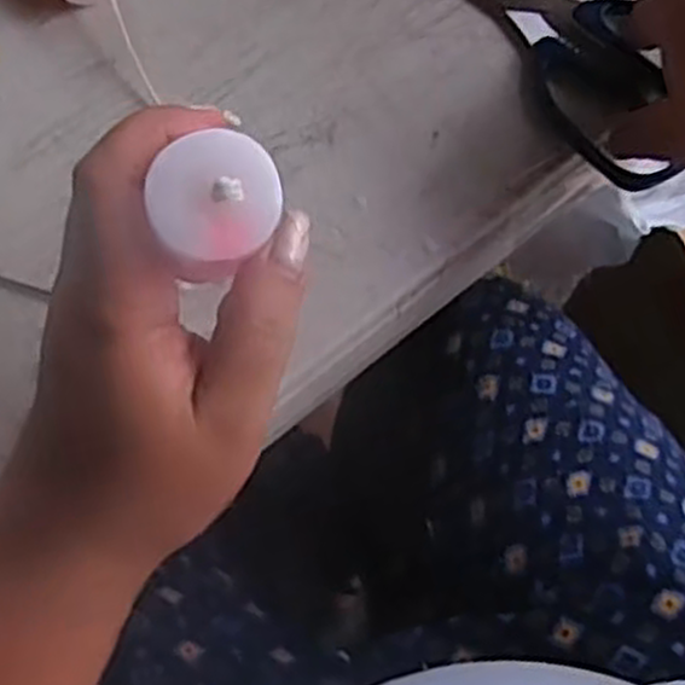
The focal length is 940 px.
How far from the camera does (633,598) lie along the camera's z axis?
421mm

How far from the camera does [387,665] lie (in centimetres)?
42.4

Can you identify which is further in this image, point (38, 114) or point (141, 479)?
point (38, 114)

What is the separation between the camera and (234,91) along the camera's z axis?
37.5 cm

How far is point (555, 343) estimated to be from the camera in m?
0.535

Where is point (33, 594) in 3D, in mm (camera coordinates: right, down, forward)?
(-82, 67, 254)

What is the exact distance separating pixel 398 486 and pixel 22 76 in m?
0.281

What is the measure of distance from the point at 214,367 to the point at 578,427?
28.9 cm

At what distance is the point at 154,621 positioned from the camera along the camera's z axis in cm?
47.7

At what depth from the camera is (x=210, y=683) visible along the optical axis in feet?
1.472

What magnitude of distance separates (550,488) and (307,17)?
0.819 feet

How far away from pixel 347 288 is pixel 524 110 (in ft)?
0.350

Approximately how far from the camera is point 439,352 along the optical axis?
0.535m

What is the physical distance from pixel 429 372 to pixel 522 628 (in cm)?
15.4

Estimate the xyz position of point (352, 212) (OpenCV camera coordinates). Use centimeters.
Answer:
(0.4, -5.0, 36.0)

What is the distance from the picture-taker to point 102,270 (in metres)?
0.237

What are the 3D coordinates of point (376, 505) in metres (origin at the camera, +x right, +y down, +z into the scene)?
(0.018, 0.086, 0.514)

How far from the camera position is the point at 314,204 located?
0.360m

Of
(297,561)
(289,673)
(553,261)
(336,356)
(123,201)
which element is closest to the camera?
(123,201)

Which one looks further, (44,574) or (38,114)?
(38,114)

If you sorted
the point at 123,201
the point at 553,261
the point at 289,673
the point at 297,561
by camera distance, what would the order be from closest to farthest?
the point at 123,201 < the point at 289,673 < the point at 297,561 < the point at 553,261

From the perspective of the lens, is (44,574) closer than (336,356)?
Yes

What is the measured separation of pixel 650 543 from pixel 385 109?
0.749ft
